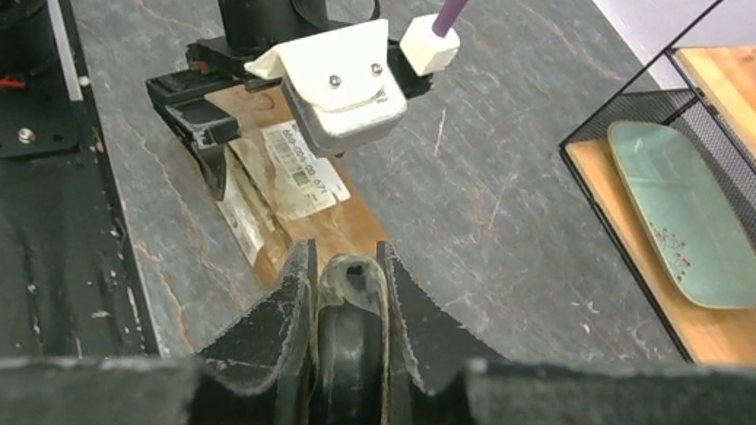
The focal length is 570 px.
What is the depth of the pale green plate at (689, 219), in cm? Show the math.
Physical size ≈ 21.7 cm
Edges: (639, 123), (736, 308)
Size in pixels = √((736 - 639)² + (308 - 123)²) = 209 px
Distance = focal length · physical size / size in pixels = 570 · 21.7 / 209 = 59.2 cm
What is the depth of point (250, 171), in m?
0.393
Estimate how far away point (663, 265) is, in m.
0.538
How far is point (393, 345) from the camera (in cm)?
8.7
